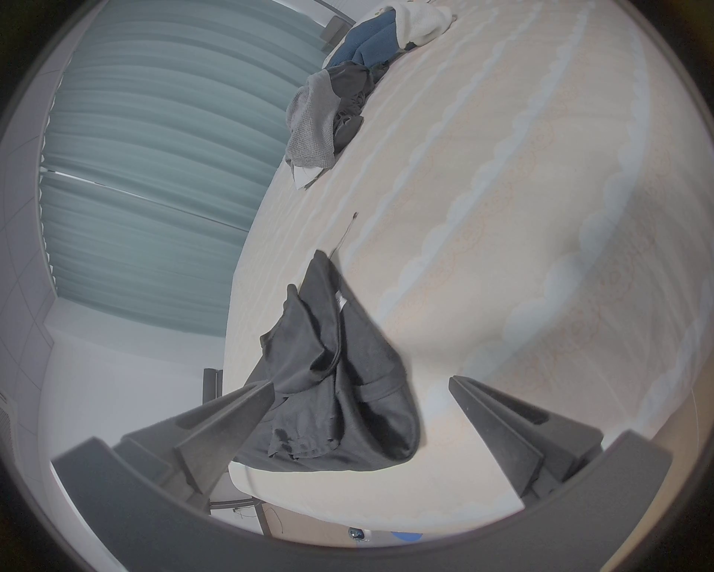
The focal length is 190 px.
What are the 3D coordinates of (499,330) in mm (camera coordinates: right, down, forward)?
(72, 22, 83)

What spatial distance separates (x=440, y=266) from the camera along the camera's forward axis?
0.389ft

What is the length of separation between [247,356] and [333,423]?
429 mm

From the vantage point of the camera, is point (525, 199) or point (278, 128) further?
point (278, 128)

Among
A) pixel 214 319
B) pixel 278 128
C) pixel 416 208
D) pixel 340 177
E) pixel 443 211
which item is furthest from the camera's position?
pixel 214 319

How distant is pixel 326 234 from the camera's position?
0.826ft

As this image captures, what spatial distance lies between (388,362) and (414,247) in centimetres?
8.5

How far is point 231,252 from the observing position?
159.6 cm

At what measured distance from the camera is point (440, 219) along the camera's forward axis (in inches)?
4.94

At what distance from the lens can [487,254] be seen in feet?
0.31

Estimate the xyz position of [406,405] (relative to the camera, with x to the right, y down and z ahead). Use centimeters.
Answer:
(3.1, 7.5, 10.8)

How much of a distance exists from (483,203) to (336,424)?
0.20 m

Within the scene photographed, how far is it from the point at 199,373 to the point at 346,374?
105.31 inches

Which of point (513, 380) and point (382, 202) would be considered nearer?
point (513, 380)

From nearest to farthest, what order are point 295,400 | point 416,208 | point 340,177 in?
1. point 416,208
2. point 295,400
3. point 340,177

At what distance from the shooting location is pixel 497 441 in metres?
0.05

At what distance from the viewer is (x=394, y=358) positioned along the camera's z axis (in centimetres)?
12.7

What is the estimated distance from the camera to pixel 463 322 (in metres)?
0.10

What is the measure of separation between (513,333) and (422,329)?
0.179 feet

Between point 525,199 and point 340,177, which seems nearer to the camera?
point 525,199

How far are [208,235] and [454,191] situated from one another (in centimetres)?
190.9

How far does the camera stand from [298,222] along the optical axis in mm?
360

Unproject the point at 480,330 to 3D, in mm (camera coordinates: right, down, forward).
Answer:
(66, 23, 91)
